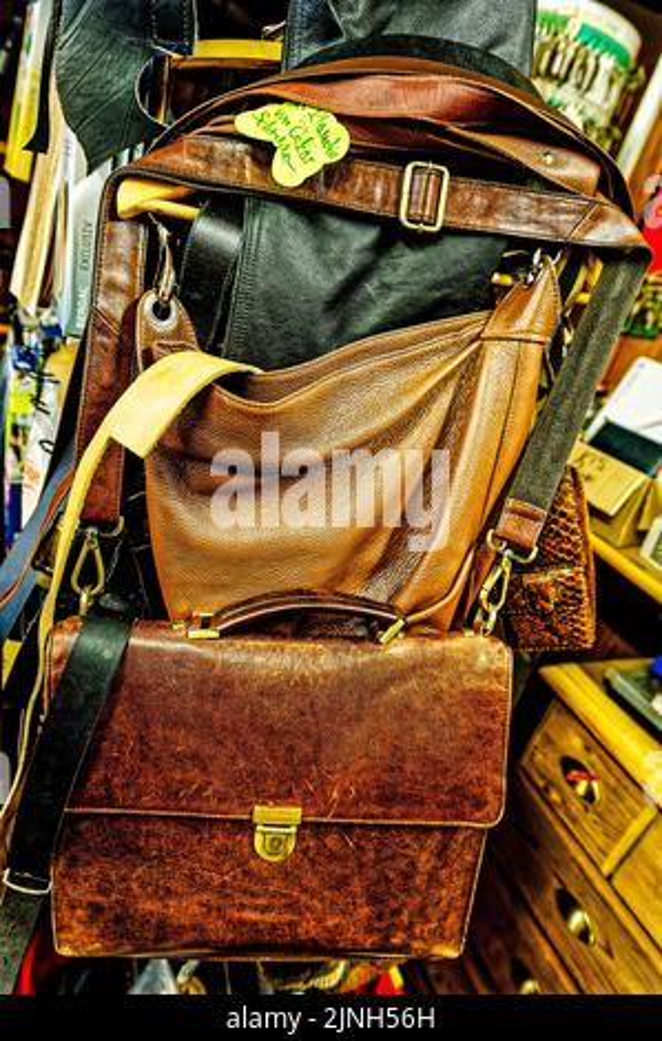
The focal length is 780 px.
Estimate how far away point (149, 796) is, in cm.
63.7
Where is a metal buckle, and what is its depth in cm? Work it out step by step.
Location: (497, 583)
Endpoints: (481, 632), (510, 545)
Size in pixels = √((510 − 481)² + (632 − 545)²) = 92 px
Actual size ≈ 8.3 cm
Distance = focal length × actual size ÷ size in pixels = 780 × 8.3 ÷ 92 = 70.4 cm
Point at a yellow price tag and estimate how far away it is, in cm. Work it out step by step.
Location: (295, 138)
Endpoints: (235, 118), (346, 153)
Size in pixels = √((346 − 235)² + (153 − 118)²) = 116 px
Actual size ≈ 8.9 cm
Distance = focal length × actual size ÷ size in pixels = 780 × 8.9 ÷ 116 = 59.8 cm
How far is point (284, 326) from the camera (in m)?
0.653
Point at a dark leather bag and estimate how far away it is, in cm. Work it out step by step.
Location: (282, 791)
Endpoints: (60, 840), (503, 743)
Size in pixels = √((503 − 60)² + (840 − 743)²) = 453 px
Actual size ≈ 38.3 cm
Distance = focal length × actual size ÷ size in pixels = 780 × 38.3 ÷ 453 = 65.9 cm
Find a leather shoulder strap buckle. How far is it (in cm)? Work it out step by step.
Location: (423, 196)
Endpoints: (421, 231), (426, 162)
Size in pixels = √((426 − 421)² + (231 − 162)²) = 69 px
Actual size ≈ 5.5 cm
Distance = focal length × actual size ÷ size in pixels = 780 × 5.5 ÷ 69 = 62.2 cm
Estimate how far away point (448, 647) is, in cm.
66.5
